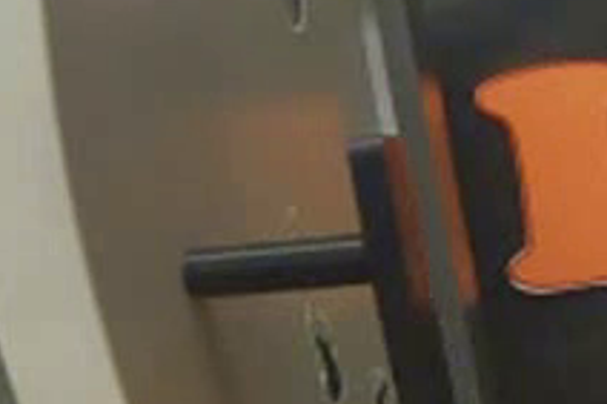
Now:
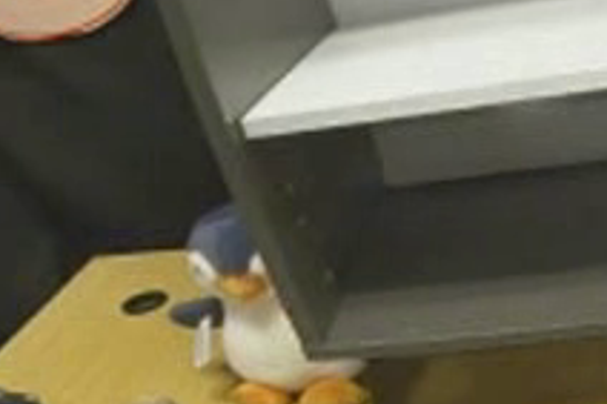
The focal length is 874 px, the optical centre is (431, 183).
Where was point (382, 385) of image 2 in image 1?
out of view
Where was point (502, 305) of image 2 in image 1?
out of view
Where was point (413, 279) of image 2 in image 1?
out of view
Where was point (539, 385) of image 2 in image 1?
out of view
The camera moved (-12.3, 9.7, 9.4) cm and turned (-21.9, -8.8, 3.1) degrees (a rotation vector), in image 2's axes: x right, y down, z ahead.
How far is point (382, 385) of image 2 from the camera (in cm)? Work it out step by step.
Same point in image 1: out of view, so can't triangulate
Depth by eye ≈ 67.1 cm
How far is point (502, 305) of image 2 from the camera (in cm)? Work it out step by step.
Same point in image 1: out of view, so can't triangulate
Depth by eye ≈ 61.5 cm
